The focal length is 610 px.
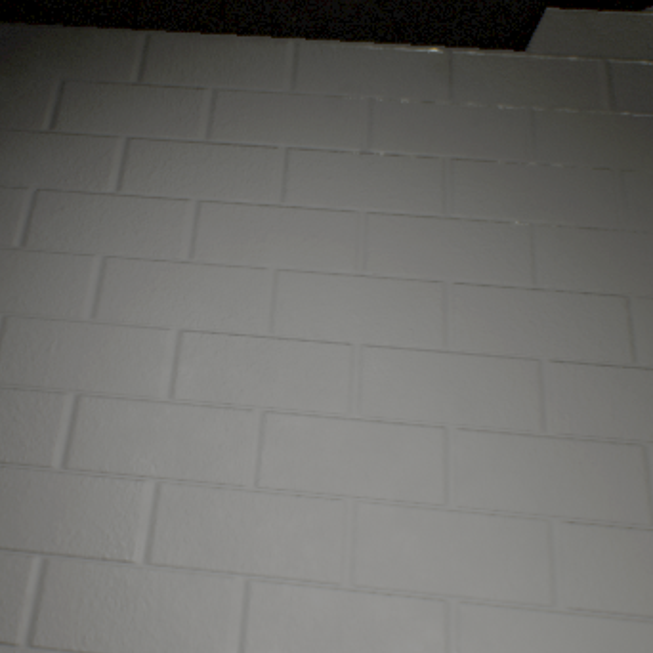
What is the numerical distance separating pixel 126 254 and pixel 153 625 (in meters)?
0.80

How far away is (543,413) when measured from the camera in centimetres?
134

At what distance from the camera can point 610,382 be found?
4.54 feet

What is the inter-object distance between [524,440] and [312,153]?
823mm

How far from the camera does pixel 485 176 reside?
5.07ft

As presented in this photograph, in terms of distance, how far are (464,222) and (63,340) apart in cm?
96

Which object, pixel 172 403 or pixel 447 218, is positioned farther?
pixel 447 218

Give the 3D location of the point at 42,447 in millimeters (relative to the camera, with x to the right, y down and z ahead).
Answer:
(-597, 255, 1209)

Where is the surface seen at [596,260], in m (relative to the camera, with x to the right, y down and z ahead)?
(0.60, -0.15, 1.49)

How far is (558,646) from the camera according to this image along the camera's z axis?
1183mm

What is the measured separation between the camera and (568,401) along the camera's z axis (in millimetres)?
1358

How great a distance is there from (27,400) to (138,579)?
446 millimetres

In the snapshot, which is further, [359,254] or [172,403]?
[359,254]

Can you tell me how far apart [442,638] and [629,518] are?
0.44 meters

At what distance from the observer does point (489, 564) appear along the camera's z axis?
1222mm

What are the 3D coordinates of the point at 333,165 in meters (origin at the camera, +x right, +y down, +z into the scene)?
(0.01, -0.39, 1.52)

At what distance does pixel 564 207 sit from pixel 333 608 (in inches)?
41.2

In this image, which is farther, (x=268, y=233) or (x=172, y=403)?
(x=268, y=233)

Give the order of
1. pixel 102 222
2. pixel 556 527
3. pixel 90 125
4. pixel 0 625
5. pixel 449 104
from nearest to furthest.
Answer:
pixel 0 625
pixel 556 527
pixel 102 222
pixel 90 125
pixel 449 104

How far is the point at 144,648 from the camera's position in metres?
1.10

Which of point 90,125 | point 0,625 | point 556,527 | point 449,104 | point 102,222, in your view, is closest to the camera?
point 0,625

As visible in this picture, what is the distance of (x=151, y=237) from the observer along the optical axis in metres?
1.41

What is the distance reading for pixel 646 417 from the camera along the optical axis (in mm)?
1362
